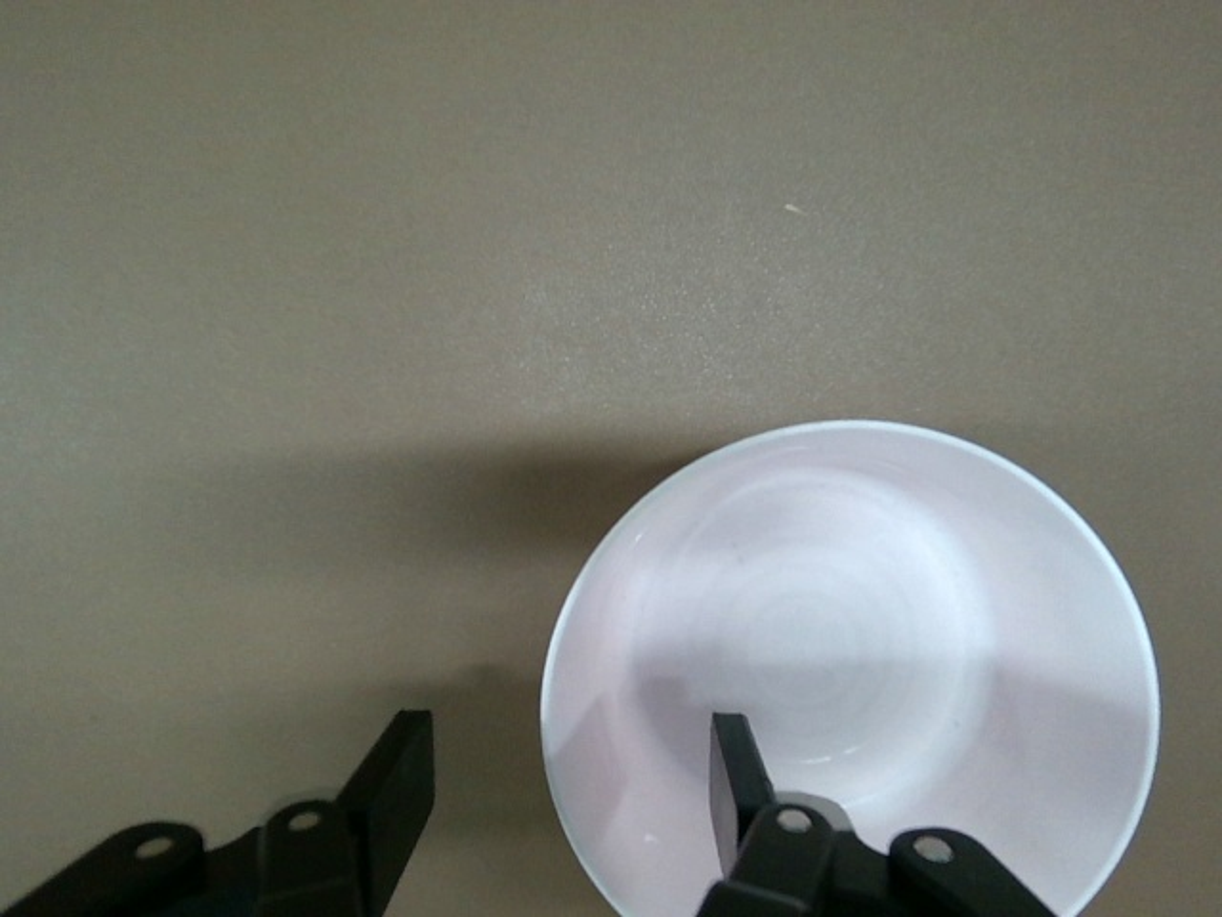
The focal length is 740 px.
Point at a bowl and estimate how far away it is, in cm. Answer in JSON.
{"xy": [860, 633], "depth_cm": 18.6}
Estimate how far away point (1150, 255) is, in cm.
17.7
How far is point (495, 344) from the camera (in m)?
0.186
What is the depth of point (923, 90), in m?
0.176
